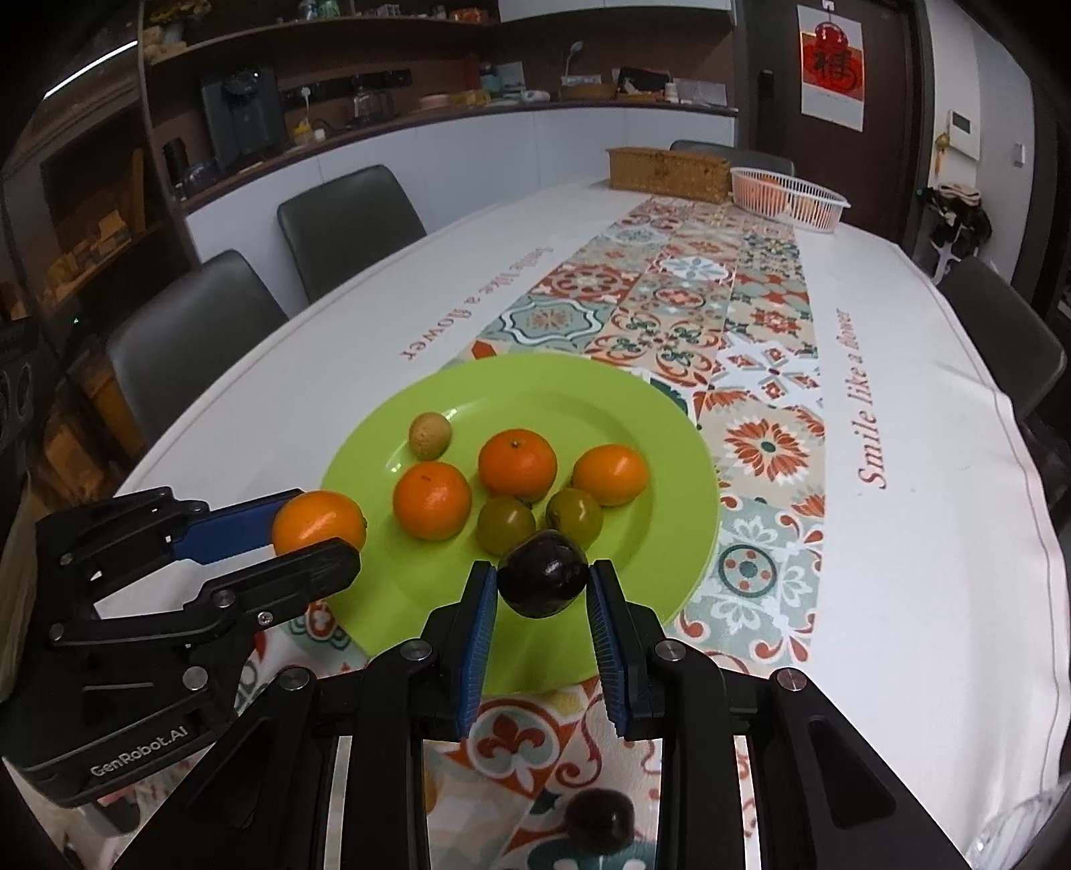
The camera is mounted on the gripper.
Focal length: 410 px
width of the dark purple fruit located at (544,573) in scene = 1.1in
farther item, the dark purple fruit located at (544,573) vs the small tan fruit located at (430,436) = the small tan fruit
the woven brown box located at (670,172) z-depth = 26.5in
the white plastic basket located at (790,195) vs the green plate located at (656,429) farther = the white plastic basket
